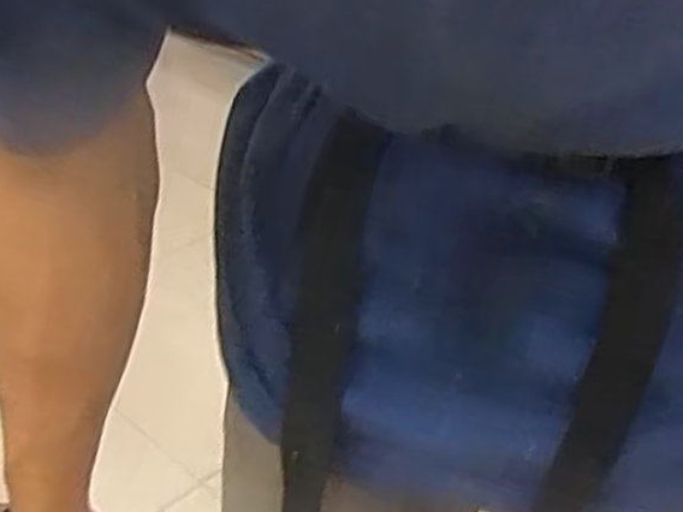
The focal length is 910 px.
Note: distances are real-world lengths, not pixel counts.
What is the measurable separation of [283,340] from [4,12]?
242 millimetres

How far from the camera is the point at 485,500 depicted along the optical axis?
0.536 m

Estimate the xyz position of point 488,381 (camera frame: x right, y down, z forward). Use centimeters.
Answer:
(8.1, 6.8, 48.7)

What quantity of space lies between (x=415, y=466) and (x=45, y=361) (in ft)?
0.689

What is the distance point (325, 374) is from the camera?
1.665 ft

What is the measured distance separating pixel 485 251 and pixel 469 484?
0.160m

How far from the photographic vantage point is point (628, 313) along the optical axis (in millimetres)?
443

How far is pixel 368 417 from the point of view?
512 millimetres

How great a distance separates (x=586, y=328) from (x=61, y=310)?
266 millimetres

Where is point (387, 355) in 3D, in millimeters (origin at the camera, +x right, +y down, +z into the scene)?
(26, 53, 489)

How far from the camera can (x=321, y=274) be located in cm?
49.3

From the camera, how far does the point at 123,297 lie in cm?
50.3

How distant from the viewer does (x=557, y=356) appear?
46.6 cm

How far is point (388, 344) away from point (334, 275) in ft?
0.153

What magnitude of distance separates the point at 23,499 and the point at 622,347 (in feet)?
1.139

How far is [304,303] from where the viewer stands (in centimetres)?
50.1

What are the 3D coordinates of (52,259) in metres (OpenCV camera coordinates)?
(-0.139, 0.002, 0.465)

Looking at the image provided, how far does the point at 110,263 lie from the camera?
481mm
